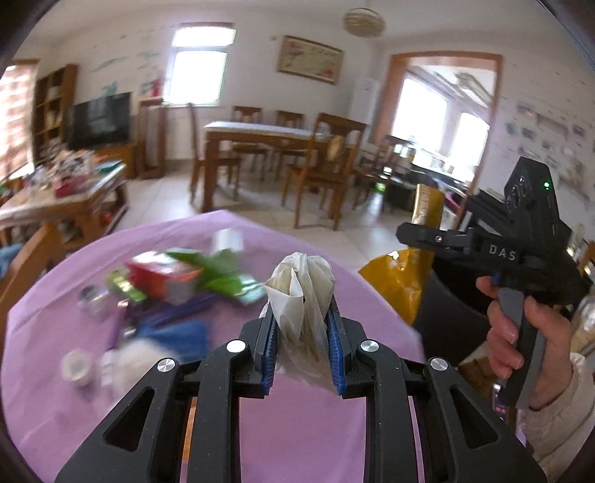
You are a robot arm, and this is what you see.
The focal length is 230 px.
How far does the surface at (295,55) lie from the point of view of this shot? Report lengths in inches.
approx. 96.5 inches
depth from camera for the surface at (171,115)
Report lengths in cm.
approx. 245.9 centimetres
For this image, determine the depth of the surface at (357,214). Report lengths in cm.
approx. 248.9 centimetres
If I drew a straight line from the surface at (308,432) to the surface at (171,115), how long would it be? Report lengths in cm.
approx. 355.6 centimetres
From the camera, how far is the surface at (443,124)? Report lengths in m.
approx. 3.374 metres
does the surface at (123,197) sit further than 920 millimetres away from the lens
yes
